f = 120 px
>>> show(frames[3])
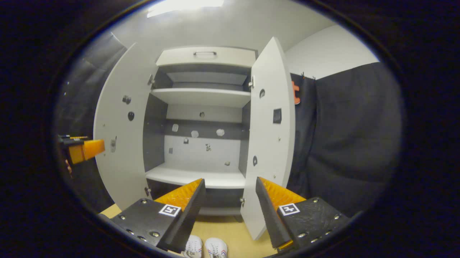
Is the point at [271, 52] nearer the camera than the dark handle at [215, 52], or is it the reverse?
The point at [271, 52] is closer to the camera.
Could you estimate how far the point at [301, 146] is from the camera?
82.5 centimeters or so.
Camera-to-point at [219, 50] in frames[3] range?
Looks like 44.8 centimeters.
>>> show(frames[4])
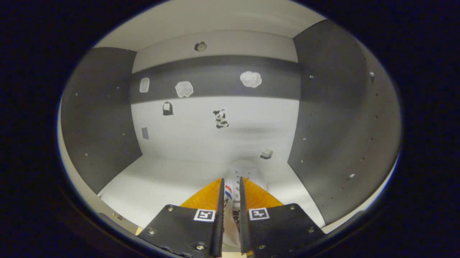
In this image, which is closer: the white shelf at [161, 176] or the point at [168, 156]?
The white shelf at [161, 176], it seems.
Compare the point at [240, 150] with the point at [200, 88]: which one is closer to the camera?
The point at [200, 88] is closest.
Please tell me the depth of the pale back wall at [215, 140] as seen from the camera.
The camera is 29.5 centimeters from the pale back wall at [215, 140].
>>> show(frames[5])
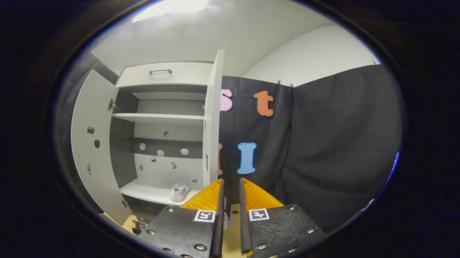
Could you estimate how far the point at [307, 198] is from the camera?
I'd estimate 54.7 centimeters.
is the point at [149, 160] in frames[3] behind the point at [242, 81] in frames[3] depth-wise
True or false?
false
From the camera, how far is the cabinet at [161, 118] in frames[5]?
It's roughly 44.1 centimeters from the lens.
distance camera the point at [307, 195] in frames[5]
56.5 centimeters.
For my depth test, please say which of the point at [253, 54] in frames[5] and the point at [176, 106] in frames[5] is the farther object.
My answer is the point at [253, 54] in frames[5].
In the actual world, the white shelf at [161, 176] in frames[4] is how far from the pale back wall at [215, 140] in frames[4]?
That's roughly 18.6 centimeters.
